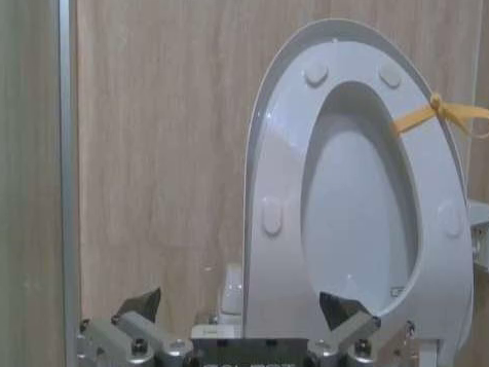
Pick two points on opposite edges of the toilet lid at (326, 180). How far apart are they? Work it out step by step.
True size ≈ 34.7 cm
Endpoints: (245, 178), (463, 184)
Apparent size = sqrt((463 - 245)^2 + (184 - 178)^2) = 218 px
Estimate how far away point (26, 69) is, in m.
0.740
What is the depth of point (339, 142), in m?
0.588
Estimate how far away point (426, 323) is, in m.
0.536
